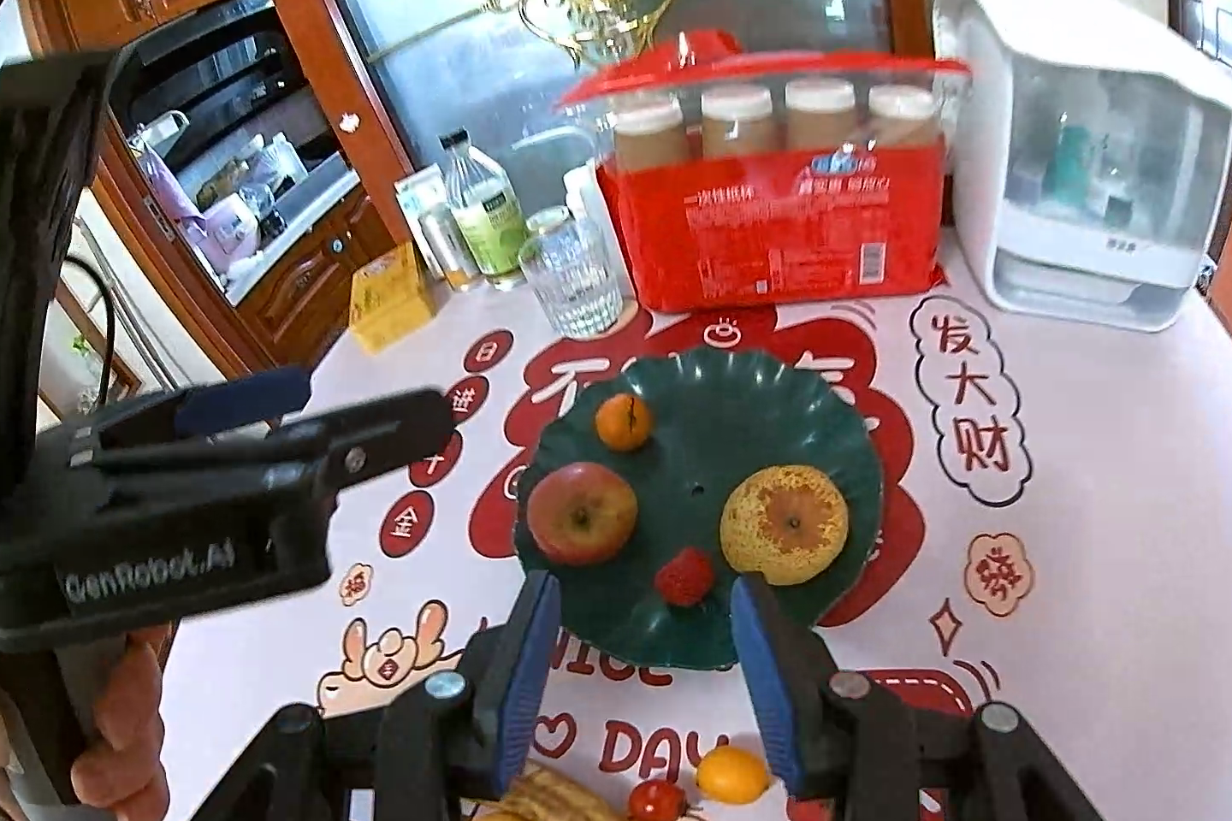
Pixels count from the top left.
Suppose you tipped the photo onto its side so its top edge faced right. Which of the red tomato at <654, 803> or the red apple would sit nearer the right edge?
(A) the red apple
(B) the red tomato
(A) the red apple
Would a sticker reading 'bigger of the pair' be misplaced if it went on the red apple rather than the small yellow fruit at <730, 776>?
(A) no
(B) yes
(A) no
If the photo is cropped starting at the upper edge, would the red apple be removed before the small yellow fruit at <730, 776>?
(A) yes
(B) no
(A) yes
